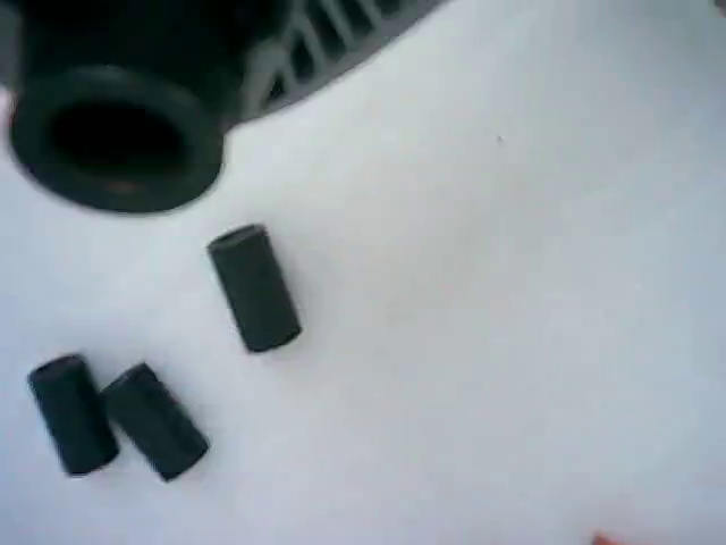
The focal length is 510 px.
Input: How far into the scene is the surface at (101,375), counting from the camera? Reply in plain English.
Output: Along the camera's viewing axis, the surface at (101,375) is 27.8 centimetres out.
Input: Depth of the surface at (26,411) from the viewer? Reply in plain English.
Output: Seen from the camera, the surface at (26,411) lies at a depth of 26.3 centimetres.
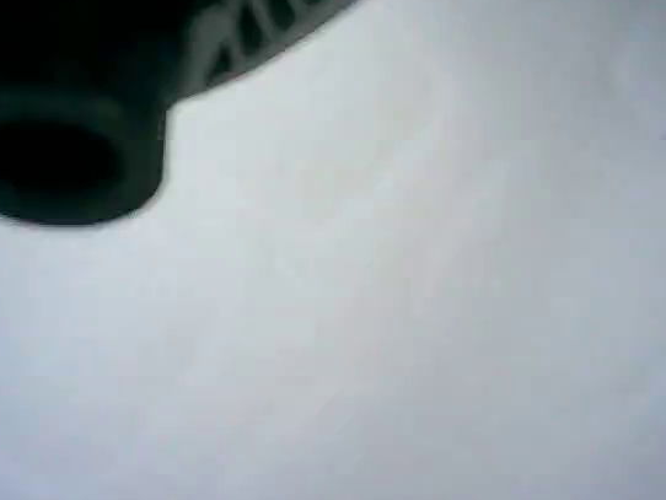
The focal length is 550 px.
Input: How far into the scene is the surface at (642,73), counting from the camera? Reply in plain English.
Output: Along the camera's viewing axis, the surface at (642,73) is 25.0 centimetres out.
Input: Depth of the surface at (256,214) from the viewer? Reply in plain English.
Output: Seen from the camera, the surface at (256,214) lies at a depth of 24.4 centimetres.
